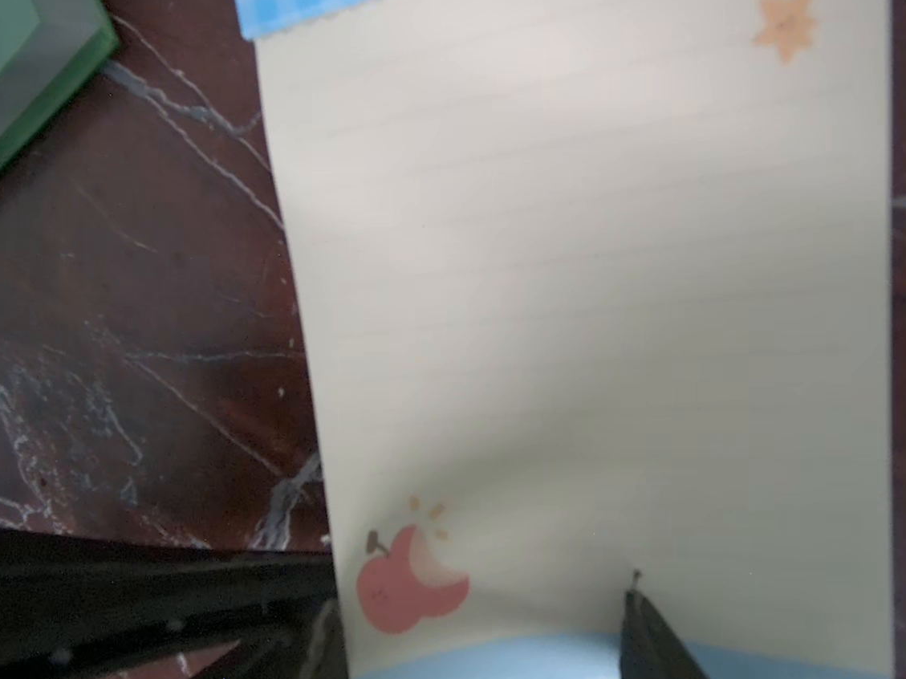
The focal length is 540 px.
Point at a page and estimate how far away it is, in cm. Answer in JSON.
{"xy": [580, 138], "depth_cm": 8.1}
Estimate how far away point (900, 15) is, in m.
0.077
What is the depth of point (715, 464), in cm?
8.5
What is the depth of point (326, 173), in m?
0.095
